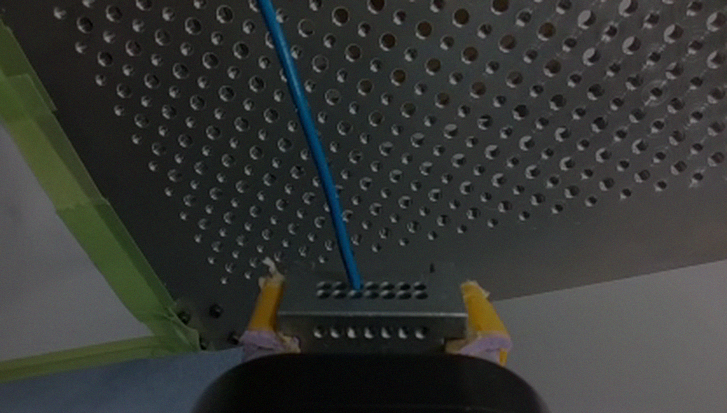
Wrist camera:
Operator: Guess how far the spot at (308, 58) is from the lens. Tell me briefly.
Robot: Close to 0.297 m.
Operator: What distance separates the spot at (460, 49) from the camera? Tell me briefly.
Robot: 0.286 m or so.
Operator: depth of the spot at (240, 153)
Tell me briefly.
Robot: Close to 0.334 m.
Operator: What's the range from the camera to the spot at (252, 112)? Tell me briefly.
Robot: Looks like 0.318 m.
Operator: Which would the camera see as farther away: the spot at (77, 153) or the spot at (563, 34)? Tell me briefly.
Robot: The spot at (77, 153) is farther.
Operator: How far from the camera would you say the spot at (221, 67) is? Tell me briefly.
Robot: Roughly 0.305 m.
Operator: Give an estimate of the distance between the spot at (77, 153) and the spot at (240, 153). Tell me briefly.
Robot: Somewhere around 0.110 m.
